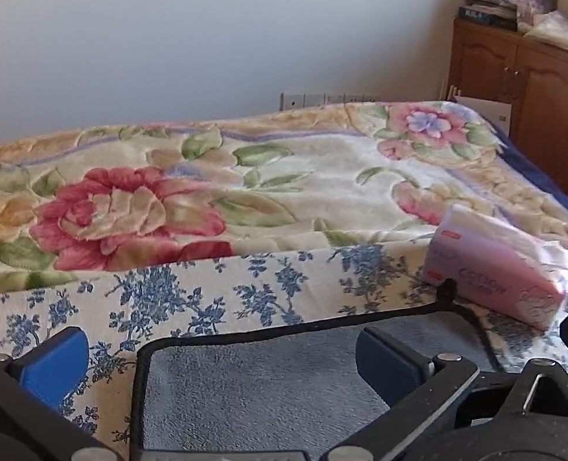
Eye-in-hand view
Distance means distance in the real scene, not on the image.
distance from the spot at 203,438 to the spot at 551,268?
Approx. 13.5 in.
Is the spot at 310,78 set back farther from the camera than the spot at 445,195?
Yes.
Depth reading at the spot at 61,1?
Approx. 46.4 in.
Between the spot at 61,1 and the spot at 310,78, what's the distance?
Approx. 37.7 in.
The spot at 170,107 — depth?
Approx. 59.0 in.
Which of the spot at 203,438 and the spot at 551,268 is at the front, depth-wise?
The spot at 203,438.
